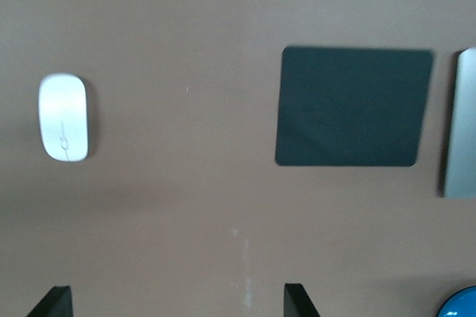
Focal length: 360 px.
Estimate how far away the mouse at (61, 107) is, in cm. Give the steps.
Actual span ≈ 11.4 cm
Opposite edges: (60, 73), (65, 160)
Apparent span = √((65 - 60)² + (160 - 73)²) = 87 px
Distance from the camera = focal length × actual span / apparent span = 360 × 11.4 / 87 = 47.2 cm
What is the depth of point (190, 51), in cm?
45.7
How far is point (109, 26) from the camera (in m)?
0.445
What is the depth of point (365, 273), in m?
0.561
